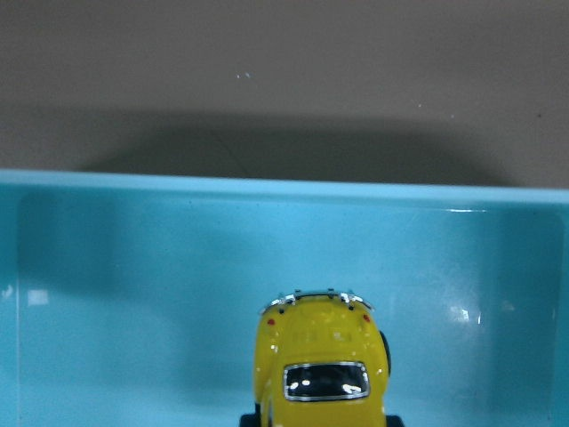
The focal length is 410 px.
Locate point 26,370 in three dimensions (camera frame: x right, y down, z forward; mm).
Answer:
(-150, 92, 236)

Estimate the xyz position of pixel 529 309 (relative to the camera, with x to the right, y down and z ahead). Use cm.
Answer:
(13.7, 5.4, 22.9)

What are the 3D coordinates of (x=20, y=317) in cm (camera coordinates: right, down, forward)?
(-15.1, 6.0, 23.4)

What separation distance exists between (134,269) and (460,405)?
200 millimetres

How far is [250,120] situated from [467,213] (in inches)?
5.10

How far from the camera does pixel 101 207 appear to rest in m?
0.23

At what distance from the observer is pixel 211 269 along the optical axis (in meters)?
0.23

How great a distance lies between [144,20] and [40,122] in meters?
0.08

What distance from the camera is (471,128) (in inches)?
8.80

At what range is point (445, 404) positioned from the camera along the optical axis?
0.764 ft

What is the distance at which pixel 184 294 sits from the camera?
23.1 cm

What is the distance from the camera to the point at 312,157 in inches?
8.87

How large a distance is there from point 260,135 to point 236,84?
0.098 ft

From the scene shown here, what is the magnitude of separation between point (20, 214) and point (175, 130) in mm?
100

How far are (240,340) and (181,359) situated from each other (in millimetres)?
36

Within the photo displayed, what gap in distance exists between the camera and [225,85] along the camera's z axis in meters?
0.22

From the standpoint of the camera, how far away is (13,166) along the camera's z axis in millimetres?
228

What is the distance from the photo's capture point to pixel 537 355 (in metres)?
0.23
